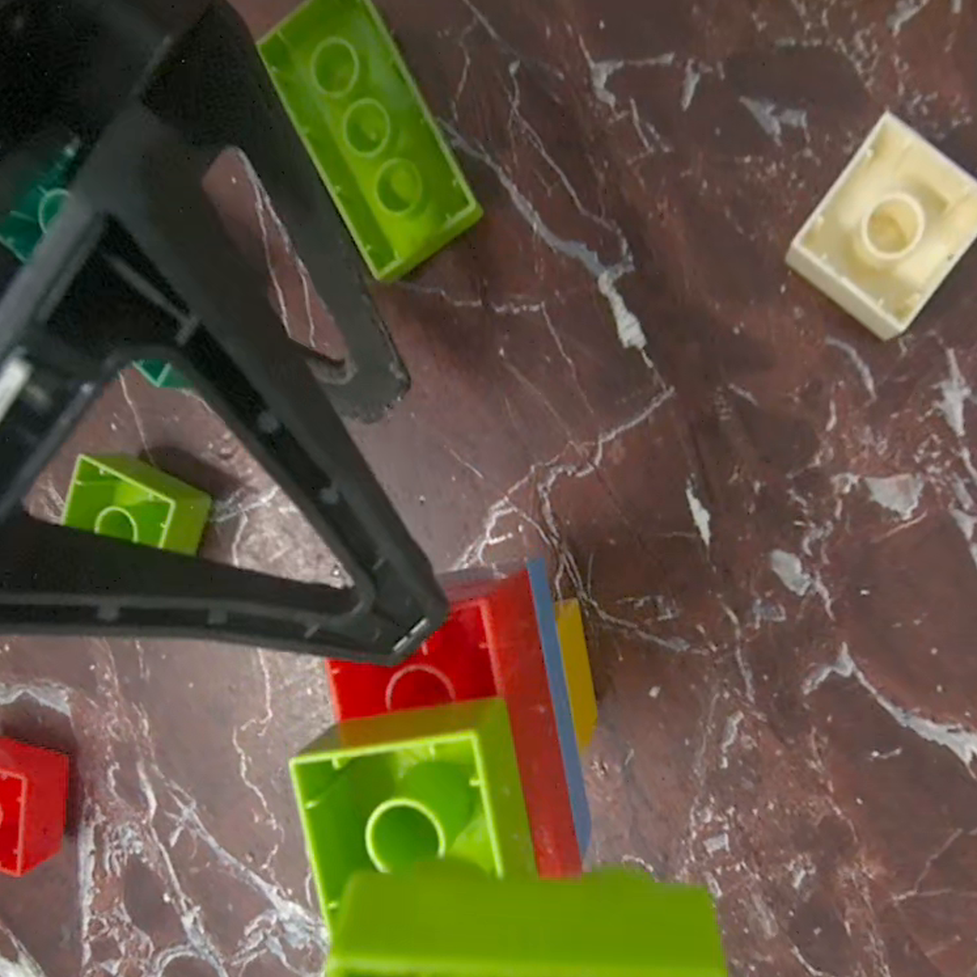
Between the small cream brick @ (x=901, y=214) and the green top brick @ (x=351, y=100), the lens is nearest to the small cream brick.
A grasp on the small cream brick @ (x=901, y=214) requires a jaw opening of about 3.1 centimeters.
